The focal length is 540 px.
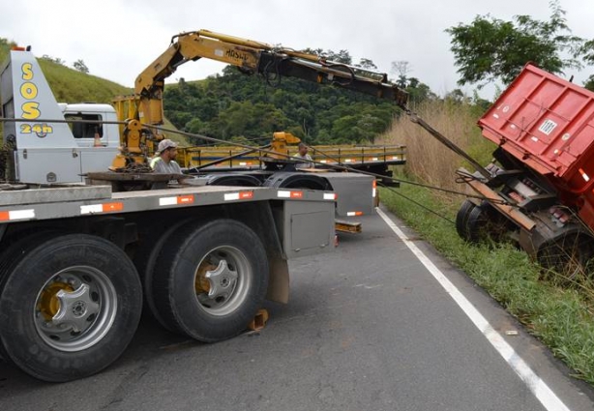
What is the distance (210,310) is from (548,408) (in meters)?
2.79

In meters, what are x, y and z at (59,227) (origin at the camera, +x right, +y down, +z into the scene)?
(-1.80, 0.17, 4.13)

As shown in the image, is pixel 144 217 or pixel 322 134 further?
pixel 322 134

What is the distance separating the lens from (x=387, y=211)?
47.9 ft

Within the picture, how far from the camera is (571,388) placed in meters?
3.91

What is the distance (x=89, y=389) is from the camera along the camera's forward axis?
153 inches

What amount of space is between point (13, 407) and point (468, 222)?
738 cm

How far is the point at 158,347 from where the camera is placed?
4734mm

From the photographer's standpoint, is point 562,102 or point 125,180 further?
point 562,102

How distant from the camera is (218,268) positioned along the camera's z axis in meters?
4.95

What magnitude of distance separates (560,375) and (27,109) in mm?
9737

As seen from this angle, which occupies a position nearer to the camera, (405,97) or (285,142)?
(405,97)

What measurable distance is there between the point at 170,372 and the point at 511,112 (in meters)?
6.98

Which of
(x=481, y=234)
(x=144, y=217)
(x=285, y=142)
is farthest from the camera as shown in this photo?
(x=285, y=142)

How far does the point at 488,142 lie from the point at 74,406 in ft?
44.7

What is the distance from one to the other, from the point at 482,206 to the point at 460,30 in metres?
10.0

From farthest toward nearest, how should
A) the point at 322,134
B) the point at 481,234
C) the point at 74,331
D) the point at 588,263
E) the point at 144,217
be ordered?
the point at 322,134 → the point at 481,234 → the point at 588,263 → the point at 144,217 → the point at 74,331

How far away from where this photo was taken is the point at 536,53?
53.1 ft

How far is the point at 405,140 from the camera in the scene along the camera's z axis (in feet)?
66.5

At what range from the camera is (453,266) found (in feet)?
26.0

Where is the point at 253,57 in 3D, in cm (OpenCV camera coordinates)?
(-82, -283, 1040)

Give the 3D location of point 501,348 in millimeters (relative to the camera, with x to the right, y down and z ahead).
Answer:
(1759, 1231, 4676)

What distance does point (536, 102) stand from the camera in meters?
8.52
